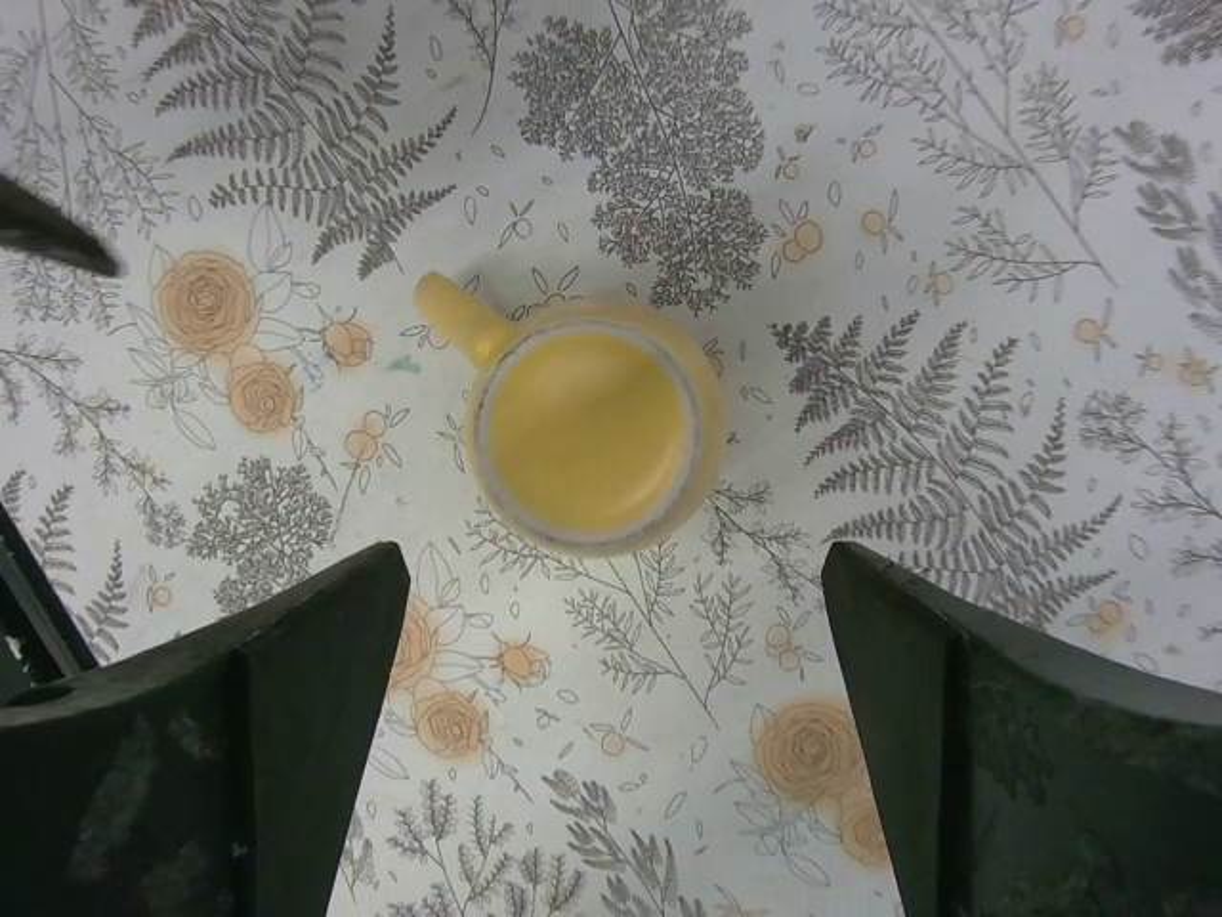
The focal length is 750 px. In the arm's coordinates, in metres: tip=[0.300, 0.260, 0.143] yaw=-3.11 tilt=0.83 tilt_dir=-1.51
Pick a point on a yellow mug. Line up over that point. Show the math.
Yellow mug: at (596, 405)
Spot straight below the gripper: (617, 538)
Gap right in the picture ≈ -0.005 m
Gap up in the picture ≈ 0.033 m
Picture right, in the arm's axes = (cos(yaw), sin(yaw)) = (cos(-3.11), sin(-3.11)) = (-1.000, -0.032)
Picture up, in the arm's axes = (-sin(yaw), cos(yaw)) = (0.032, -1.000)
Move = gap right · picture right + gap up · picture up = -0.005 · (-1.000, -0.032) + 0.033 · (0.032, -1.000) = (0.006, -0.033) m
Target = tip + move = (0.300, 0.260) + (0.006, -0.033) = (0.306, 0.227) m
Length of the move = √(0.006² + (-0.033)²) = 0.034 m
Lined up before the move (within 0.02 m)? 0.034 ≥ 0.02, so no
